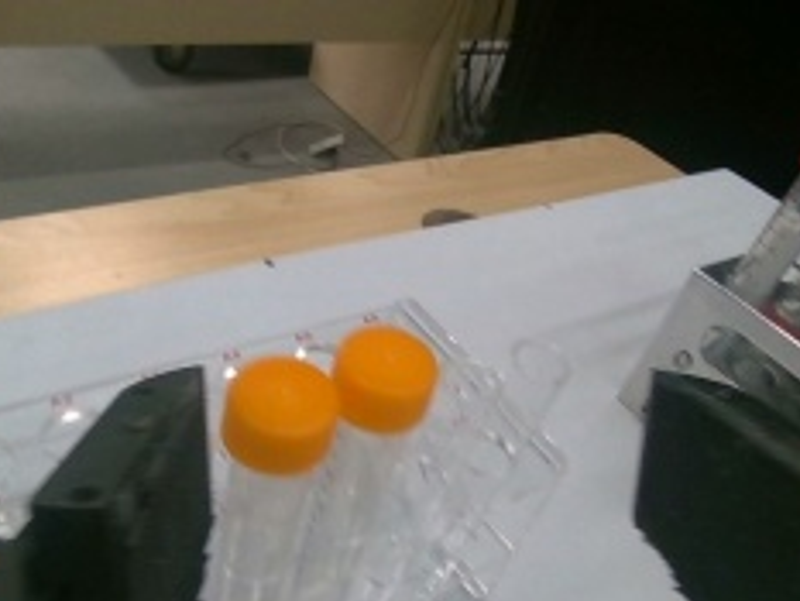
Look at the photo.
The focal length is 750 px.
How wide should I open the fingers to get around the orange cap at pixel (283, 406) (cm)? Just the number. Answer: 2.0
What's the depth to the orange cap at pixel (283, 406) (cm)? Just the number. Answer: 13.2
